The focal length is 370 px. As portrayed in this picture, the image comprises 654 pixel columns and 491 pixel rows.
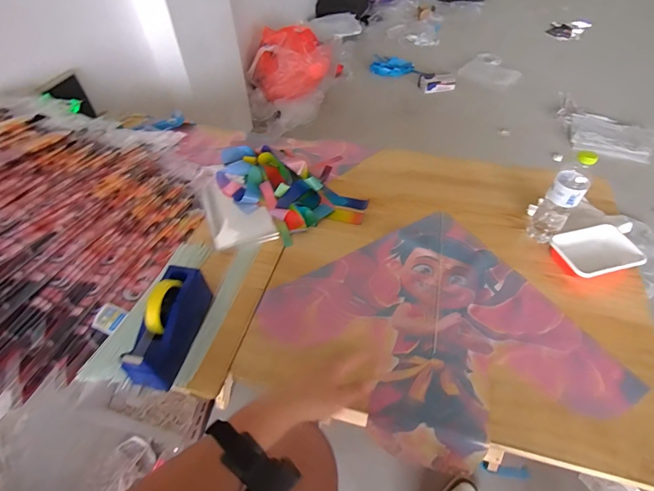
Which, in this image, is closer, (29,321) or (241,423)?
(241,423)

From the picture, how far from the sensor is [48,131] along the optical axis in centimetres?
79.5

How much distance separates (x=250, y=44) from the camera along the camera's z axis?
6.434 ft

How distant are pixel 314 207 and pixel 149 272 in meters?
0.407

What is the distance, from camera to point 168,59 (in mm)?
1352

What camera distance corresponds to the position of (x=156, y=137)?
959mm

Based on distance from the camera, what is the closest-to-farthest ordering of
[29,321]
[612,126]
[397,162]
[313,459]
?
[313,459] < [29,321] < [397,162] < [612,126]

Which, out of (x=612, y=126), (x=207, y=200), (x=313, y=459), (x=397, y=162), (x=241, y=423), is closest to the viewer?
(x=241, y=423)

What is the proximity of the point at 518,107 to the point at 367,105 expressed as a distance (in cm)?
86.1

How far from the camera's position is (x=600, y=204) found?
91.9cm

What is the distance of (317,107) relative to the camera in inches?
83.03

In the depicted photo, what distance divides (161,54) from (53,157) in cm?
74.6

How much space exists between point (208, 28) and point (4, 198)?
3.670 ft

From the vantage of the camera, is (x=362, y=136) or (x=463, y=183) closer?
(x=463, y=183)

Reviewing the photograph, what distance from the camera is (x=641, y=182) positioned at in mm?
1765

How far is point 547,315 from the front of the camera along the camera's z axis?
2.412 ft

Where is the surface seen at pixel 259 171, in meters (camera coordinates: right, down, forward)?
(-0.178, -0.195, 0.973)

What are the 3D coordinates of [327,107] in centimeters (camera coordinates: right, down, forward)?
(0.3, -79.4, 213.3)

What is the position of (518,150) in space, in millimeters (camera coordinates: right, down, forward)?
(972, -483, 1883)

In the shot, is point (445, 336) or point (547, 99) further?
point (547, 99)

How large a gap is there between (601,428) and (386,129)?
1.824 m

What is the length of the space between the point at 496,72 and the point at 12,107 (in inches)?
100.84

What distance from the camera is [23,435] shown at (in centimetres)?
102.4
